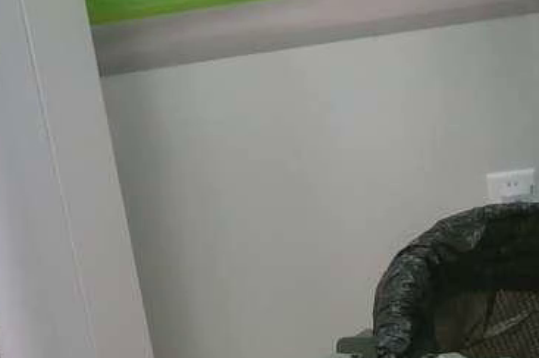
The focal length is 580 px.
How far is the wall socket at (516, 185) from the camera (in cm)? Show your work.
Physical span ≈ 8.3 cm
Edges: (488, 188), (537, 183)
Span in the image = √((537 - 488)² + (188 - 183)²) = 49 px
Distance from the camera = focal length × physical span / span in the image = 580 × 8.3 / 49 = 98.2 cm
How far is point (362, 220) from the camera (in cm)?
102.0
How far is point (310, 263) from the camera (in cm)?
103.6
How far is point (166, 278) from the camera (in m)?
1.048
